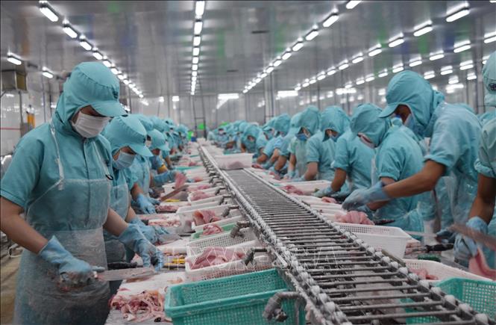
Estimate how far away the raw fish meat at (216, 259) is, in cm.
279.7
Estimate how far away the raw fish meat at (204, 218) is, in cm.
424.6
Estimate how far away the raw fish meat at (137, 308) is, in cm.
270.1
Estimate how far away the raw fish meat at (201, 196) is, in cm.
546.9
